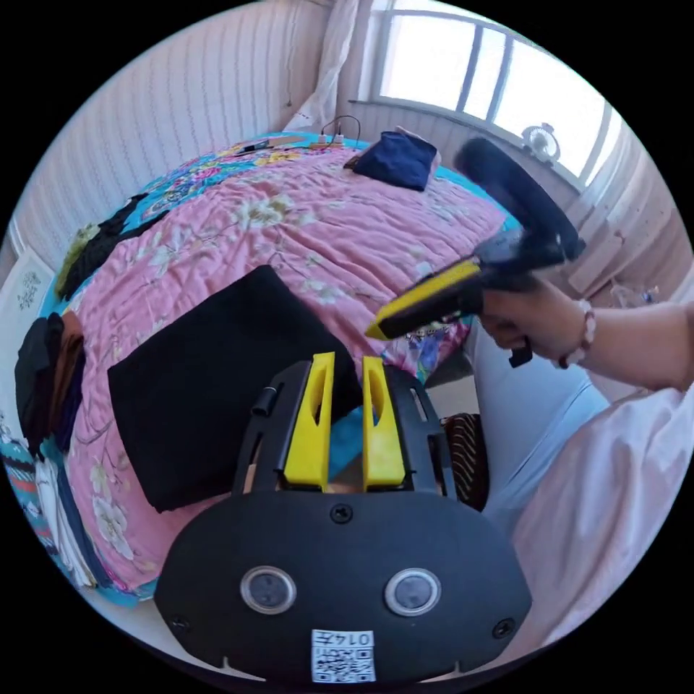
Input: pixel (331, 227) further from lens than pixel (520, 377)
Yes or no?
Output: Yes
Input: What's farther from the viewpoint: pixel (304, 299) or pixel (249, 353)?
Output: pixel (304, 299)
Input: Which object has the greater depth, pixel (335, 246) or pixel (474, 208)?
Output: pixel (474, 208)
Input: Distance of pixel (335, 246) relative to pixel (249, 353), in mm? No need to be exact. Just the number.
Output: 236
Input: Compute the depth of pixel (240, 187) in camera coordinates. (in mm) No need to be exact. Just the number.
Output: 438
